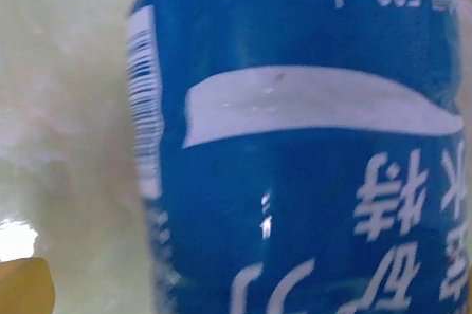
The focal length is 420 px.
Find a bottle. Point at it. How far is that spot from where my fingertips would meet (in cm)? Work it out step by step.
Where the fingertips would meet: pixel (257, 255), depth: about 9.5 cm
Bottle: pixel (293, 31), depth: about 5.6 cm
Forward = object depth - fingertip depth = 5.6 - 9.5 = -3.9 cm
Right of the fingertips: about 0.4 cm
Down from the fingertips: about -4.3 cm
Distance = sqrt(forward^2 + right^2 + down^2) = sqrt((-3.9)^2 + 0.4^2 + (-4.3)^2) = 5.8 cm
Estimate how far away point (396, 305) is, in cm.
6.2
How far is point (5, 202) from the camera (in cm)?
11.2
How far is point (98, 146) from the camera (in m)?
0.114
